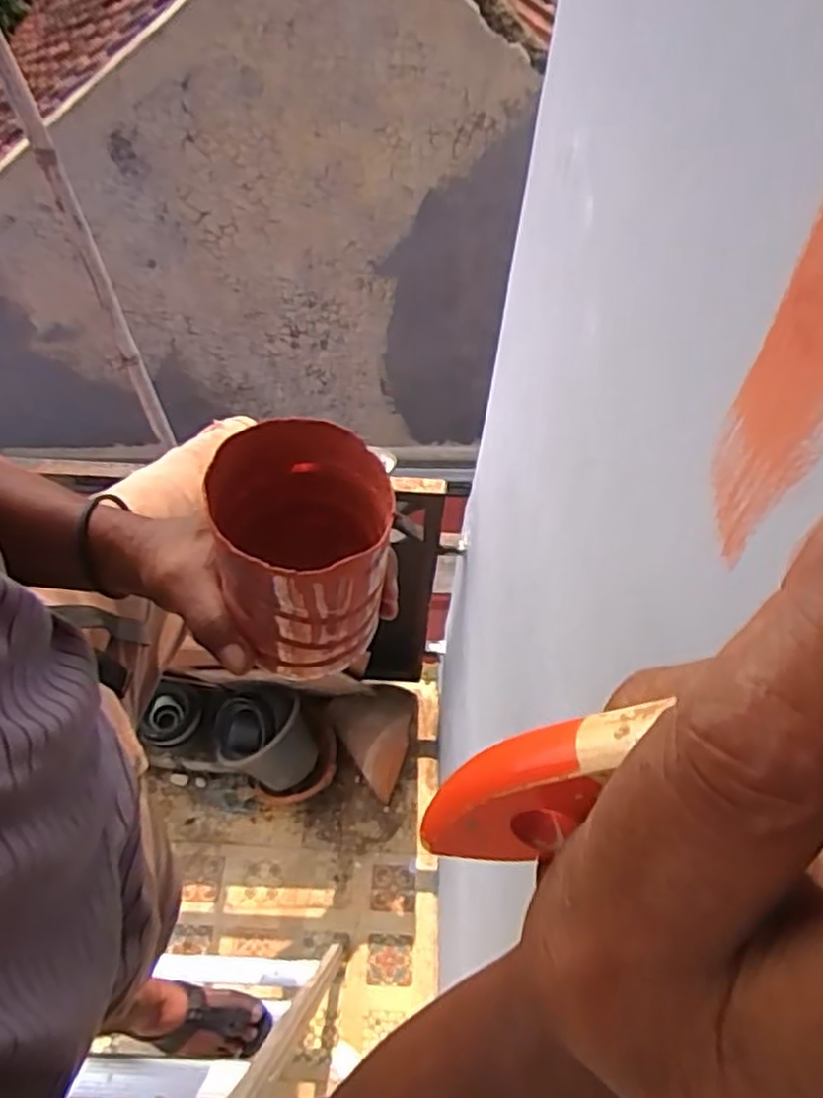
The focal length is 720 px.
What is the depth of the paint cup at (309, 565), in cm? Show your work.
Opposite edges: (298, 417), (298, 680)
Actual size ≈ 13.3 cm
Size in pixels = 680 − 417 = 263 px
Depth = focal length × actual size / size in pixels = 720 × 13.3 / 263 = 36.4 cm
